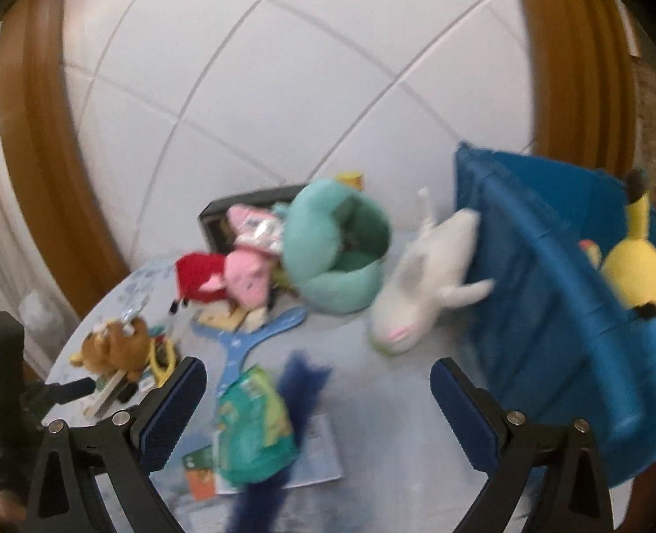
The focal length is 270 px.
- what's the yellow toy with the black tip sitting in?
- the blue bin
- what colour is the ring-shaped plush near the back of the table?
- teal green
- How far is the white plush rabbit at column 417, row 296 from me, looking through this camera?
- ~35.3 cm.
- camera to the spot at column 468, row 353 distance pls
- ~40.3 cm.
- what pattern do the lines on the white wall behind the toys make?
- a diagonal grid, like tiles
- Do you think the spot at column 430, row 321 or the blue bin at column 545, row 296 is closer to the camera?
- The blue bin at column 545, row 296.
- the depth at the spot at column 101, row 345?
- ~33.8 cm.
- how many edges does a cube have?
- A cube has 12 edges.
